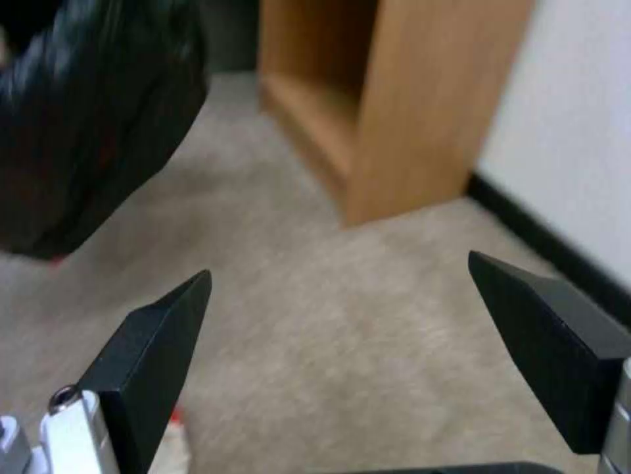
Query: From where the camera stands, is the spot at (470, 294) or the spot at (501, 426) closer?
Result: the spot at (501, 426)
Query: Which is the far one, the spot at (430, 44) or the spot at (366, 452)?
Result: the spot at (430, 44)
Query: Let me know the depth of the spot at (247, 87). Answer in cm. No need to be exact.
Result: roughly 87 centimeters
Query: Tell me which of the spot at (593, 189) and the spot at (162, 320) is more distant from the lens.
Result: the spot at (593, 189)
